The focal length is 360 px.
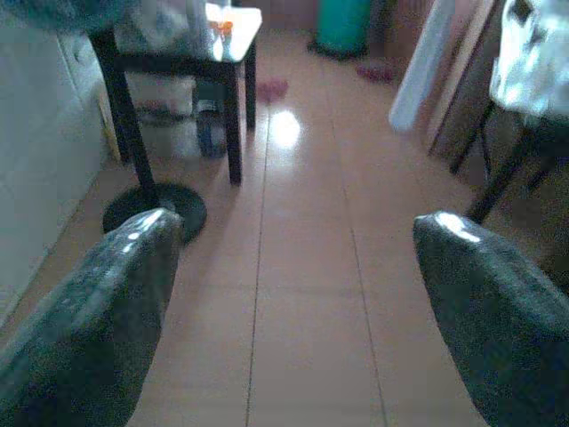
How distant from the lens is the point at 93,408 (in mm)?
61

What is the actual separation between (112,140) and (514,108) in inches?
45.95

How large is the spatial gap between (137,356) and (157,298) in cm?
1.4

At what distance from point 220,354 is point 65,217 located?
0.59 meters

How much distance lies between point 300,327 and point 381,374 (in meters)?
0.21

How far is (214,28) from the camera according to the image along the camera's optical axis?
37.63 inches

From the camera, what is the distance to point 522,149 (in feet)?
2.75

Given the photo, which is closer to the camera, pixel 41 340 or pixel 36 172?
pixel 41 340

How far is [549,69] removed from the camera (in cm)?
78.7

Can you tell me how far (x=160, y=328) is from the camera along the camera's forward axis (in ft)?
0.28

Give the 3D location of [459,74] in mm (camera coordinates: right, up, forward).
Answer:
(582, 450, 1214)

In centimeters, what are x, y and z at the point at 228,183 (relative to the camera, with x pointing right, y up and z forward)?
(-18.9, 8.2, 120.4)

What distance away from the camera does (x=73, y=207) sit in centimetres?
104.1

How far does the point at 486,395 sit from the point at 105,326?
0.238 ft

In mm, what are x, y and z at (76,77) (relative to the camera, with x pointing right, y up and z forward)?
(-582, 361, 998)

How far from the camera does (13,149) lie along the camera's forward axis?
0.80 meters

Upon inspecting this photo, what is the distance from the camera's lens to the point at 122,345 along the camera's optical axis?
0.07m

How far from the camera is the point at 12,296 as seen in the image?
0.83 m

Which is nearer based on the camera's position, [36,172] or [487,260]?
[487,260]

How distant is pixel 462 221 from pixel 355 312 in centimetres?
86.7

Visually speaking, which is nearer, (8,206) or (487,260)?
(487,260)
